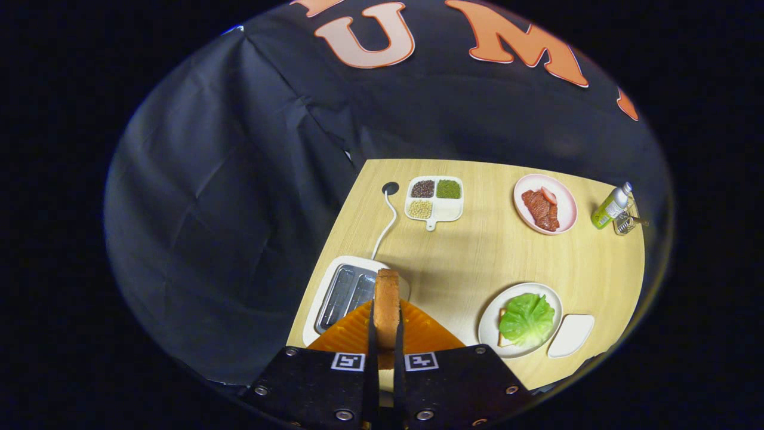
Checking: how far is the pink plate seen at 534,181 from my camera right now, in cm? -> I'd estimate 44.8 centimetres.
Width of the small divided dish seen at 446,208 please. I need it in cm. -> Probably around 15.7 centimetres.
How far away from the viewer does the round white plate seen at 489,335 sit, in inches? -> Depth: 11.7 inches.
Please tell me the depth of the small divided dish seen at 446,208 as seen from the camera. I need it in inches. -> I'd say 19.3 inches.
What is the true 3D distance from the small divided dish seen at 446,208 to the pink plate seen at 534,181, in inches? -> They're about 11.9 inches apart.
